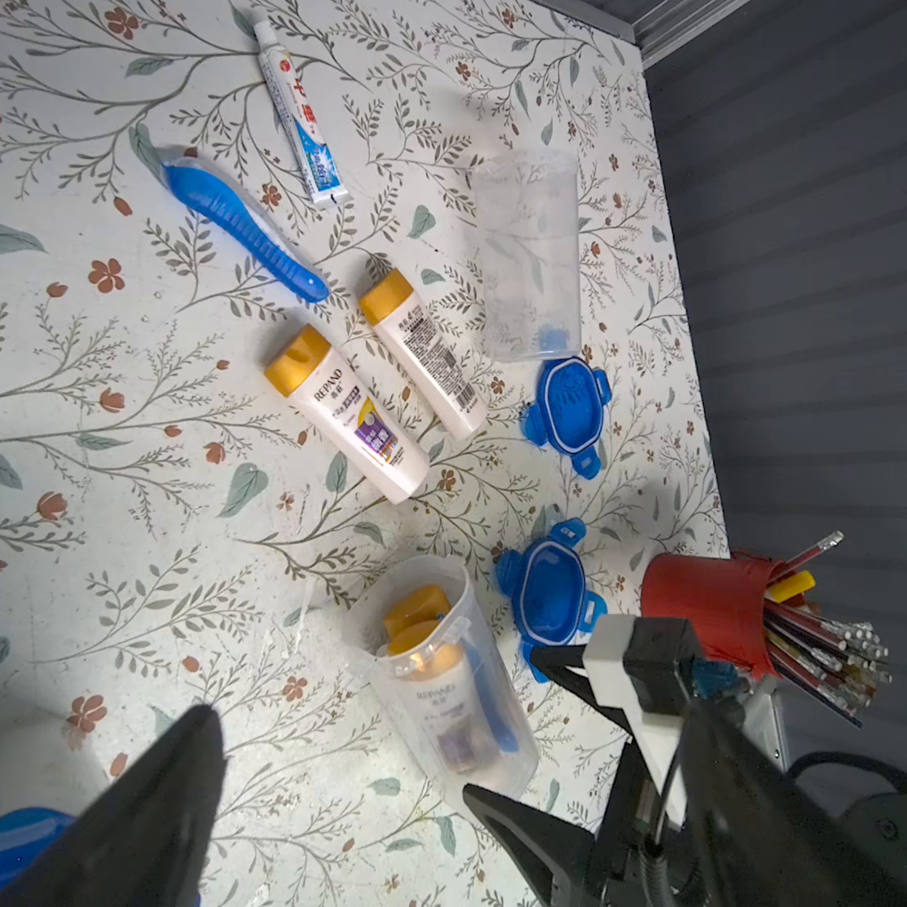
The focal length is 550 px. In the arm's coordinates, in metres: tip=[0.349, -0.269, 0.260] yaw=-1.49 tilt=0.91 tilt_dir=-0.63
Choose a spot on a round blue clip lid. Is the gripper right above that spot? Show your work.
Round blue clip lid: at (549, 591)
Going straight down, the gripper lands at: (145, 594)
Gap right in the picture ≈ 0.304 m
Gap up in the picture ≈ -0.022 m
Picture right, in the arm's axes = (cos(yaw), sin(yaw)) = (cos(-1.49), sin(-1.49)) = (0.081, -0.997)
Picture up, in the arm's axes = (-sin(yaw), cos(yaw)) = (0.997, 0.081)
Move = gap right · picture right + gap up · picture up = 0.304 · (0.081, -0.997) + (-0.022) · (0.997, 0.081) = (0.003, -0.305) m
New position = tip + move = (0.349, -0.269) + (0.003, -0.305) = (0.352, -0.574) m
Length of the move = √(0.003² + (-0.305)²) = 0.305 m
Lined up (within 0.02 m)? 0.305 ≥ 0.02, so no
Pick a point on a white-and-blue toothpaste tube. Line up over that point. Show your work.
White-and-blue toothpaste tube: at (297, 114)
Going straight down, the gripper lands at: (145, 594)
Gap right in the picture ≈ 0.058 m
Gap up in the picture ≈ 0.265 m
Picture right, in the arm's axes = (cos(yaw), sin(yaw)) = (cos(-1.49), sin(-1.49)) = (0.081, -0.997)
Picture up, in the arm's axes = (-sin(yaw), cos(yaw)) = (0.997, 0.081)
Move = gap right · picture right + gap up · picture up = 0.058 · (0.081, -0.997) + 0.265 · (0.997, 0.081) = (0.269, -0.036) m
New position = tip + move = (0.349, -0.269) + (0.269, -0.036) = (0.618, -0.305) m
Length of the move = √(0.269² + (-0.036)²) = 0.271 m
Lined up before the move (within 0.02 m)? 0.271 ≥ 0.02, so no
